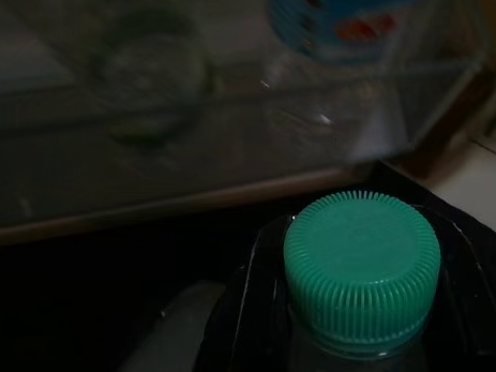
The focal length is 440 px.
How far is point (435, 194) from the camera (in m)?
0.322
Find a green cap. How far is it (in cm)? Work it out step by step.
Pixel: (362, 268)
Edges: (286, 275), (438, 275)
Size in pixels = 438 - 286 = 152 px
Physical size ≈ 2.5 cm
Depth = focal length × physical size / size in pixels = 440 × 2.5 / 152 = 7.2 cm
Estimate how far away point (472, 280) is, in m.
0.071
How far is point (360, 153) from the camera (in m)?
0.307
